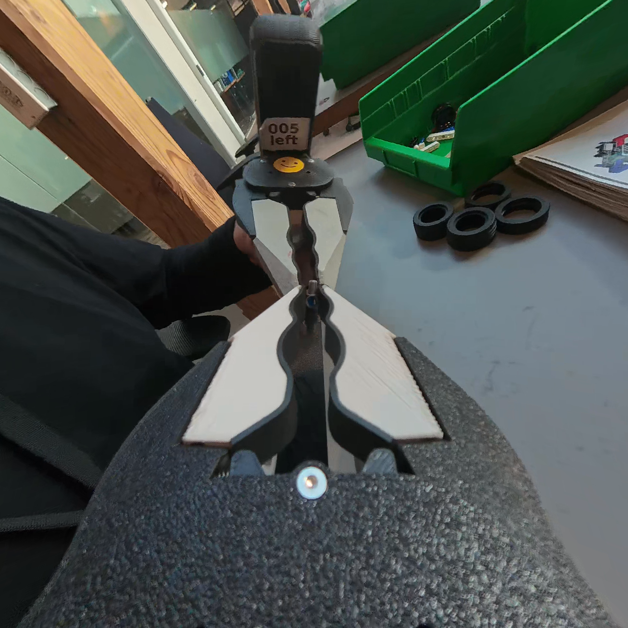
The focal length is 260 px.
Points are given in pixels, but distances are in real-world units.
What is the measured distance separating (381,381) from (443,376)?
2.0cm

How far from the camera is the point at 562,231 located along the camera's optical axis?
23.6cm

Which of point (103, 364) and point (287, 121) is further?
point (103, 364)

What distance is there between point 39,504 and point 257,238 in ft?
0.759

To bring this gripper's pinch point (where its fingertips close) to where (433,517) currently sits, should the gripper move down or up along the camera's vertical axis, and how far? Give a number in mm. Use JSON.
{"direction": "down", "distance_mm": 50}

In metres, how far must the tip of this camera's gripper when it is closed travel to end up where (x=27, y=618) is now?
0.135

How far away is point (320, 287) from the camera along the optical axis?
5.23 inches

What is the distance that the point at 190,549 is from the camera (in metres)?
0.043

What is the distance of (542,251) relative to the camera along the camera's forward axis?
0.234m

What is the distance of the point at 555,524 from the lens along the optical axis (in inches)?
5.63

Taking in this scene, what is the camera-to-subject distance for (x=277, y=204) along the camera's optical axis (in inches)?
7.71

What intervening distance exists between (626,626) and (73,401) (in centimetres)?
35.8

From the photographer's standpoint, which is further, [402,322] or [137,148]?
[137,148]

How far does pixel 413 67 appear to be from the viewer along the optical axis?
0.382m

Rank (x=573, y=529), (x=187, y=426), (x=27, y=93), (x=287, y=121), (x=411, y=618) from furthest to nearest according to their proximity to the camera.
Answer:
(x=27, y=93) → (x=287, y=121) → (x=573, y=529) → (x=187, y=426) → (x=411, y=618)

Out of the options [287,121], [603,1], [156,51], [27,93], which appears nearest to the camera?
[287,121]

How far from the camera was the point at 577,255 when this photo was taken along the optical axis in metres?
0.219

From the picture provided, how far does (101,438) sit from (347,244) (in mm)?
341

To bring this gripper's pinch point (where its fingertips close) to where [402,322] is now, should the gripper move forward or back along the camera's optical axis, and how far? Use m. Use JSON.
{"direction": "forward", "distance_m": 0.109}

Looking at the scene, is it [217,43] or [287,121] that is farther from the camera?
[217,43]

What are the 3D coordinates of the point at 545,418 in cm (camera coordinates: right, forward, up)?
(14.9, 17.0, -6.7)

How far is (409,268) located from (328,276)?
16.9 cm

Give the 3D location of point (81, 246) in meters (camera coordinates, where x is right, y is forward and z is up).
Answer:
(-0.287, 0.324, 0.083)

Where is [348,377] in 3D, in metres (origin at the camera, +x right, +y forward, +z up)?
(0.011, 0.080, -0.019)

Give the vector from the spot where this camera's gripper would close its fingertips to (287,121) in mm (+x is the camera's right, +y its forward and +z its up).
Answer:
(-20, 50, 134)

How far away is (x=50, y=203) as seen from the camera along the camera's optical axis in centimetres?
172.4

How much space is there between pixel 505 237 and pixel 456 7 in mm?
493
